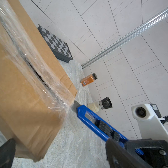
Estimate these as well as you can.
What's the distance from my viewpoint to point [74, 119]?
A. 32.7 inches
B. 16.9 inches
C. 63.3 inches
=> B
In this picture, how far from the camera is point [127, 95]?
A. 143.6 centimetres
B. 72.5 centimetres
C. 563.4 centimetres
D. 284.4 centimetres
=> B
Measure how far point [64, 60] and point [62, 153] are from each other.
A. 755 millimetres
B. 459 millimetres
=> B
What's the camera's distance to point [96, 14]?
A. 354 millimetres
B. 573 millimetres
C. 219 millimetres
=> B
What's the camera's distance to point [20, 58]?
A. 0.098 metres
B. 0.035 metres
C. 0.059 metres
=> A
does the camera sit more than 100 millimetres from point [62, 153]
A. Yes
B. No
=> A
